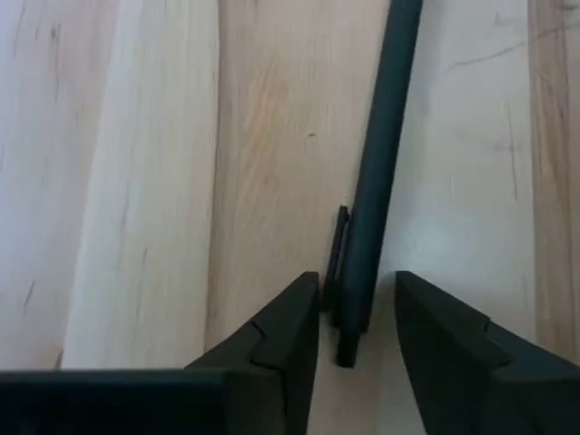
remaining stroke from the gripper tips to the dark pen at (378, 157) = 0.5 inches
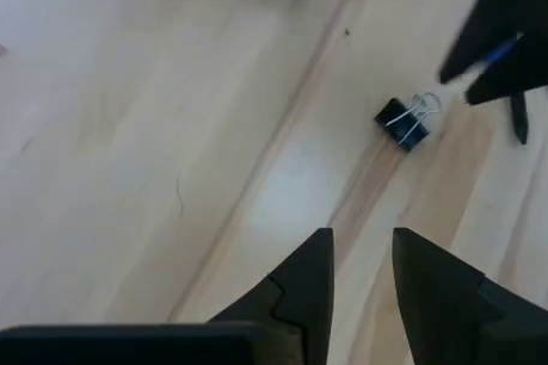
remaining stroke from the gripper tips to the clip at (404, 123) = 6.4 inches
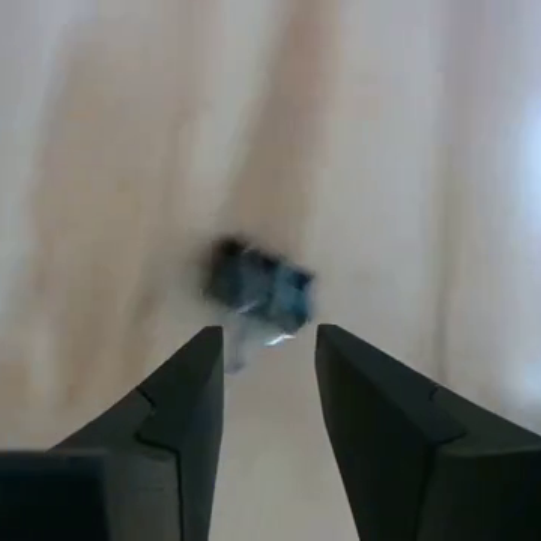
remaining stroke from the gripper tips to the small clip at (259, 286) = 1.8 inches
